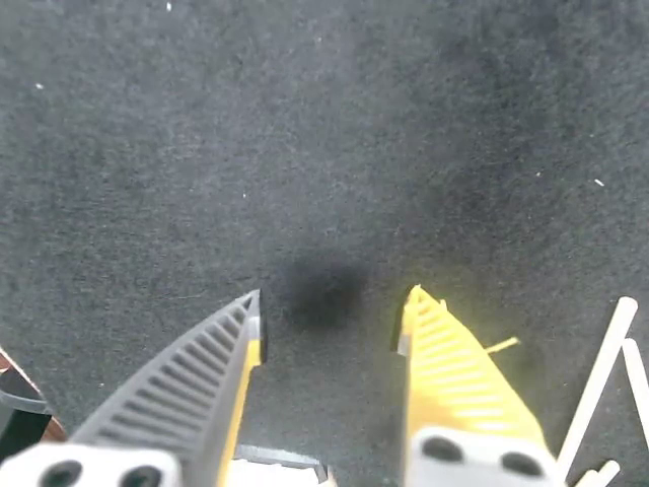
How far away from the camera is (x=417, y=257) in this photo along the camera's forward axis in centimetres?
14.5

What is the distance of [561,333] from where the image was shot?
6.45 inches

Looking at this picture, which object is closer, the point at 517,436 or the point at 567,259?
the point at 517,436

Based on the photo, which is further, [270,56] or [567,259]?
[567,259]

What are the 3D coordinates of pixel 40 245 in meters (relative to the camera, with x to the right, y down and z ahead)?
(-0.082, 0.002, 0.140)

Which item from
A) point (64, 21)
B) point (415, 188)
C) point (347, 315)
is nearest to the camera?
point (64, 21)

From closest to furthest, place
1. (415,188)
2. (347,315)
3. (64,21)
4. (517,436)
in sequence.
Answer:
(517,436), (64,21), (415,188), (347,315)

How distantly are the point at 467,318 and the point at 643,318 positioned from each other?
2.44 inches

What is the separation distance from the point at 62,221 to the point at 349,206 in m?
0.084

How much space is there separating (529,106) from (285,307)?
0.094 metres

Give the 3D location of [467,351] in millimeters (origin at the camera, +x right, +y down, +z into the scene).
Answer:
(36, 26, 107)

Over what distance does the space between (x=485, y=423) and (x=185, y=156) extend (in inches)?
3.75

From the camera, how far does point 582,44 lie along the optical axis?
11.0cm

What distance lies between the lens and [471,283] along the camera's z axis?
15.1cm

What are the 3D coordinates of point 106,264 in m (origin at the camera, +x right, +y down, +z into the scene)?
(-0.064, 0.008, 0.144)

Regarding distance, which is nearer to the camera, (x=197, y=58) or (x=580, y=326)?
(x=197, y=58)

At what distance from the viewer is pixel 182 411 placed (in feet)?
0.283

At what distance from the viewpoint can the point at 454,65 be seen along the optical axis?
112 mm

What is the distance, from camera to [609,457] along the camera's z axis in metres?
0.210

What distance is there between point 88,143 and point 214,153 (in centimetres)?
3.3

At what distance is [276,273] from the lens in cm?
14.7

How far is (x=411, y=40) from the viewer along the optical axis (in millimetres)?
109

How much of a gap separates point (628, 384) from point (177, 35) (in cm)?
20.1
